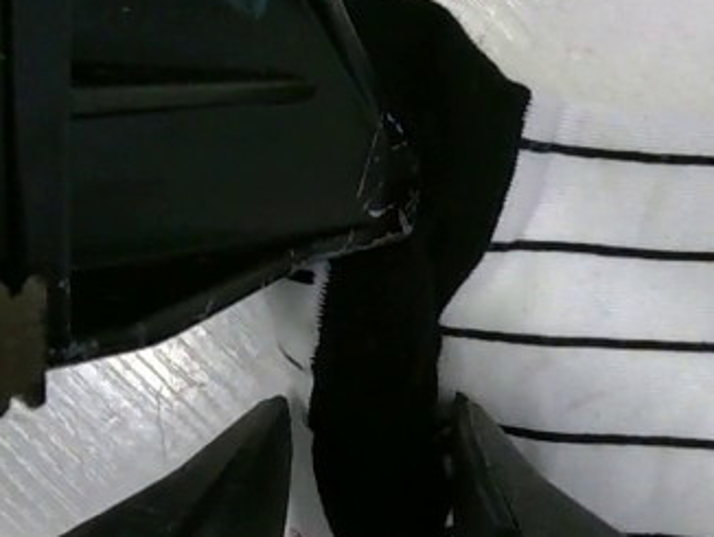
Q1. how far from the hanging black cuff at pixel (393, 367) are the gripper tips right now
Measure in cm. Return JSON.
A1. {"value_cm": 1.1}

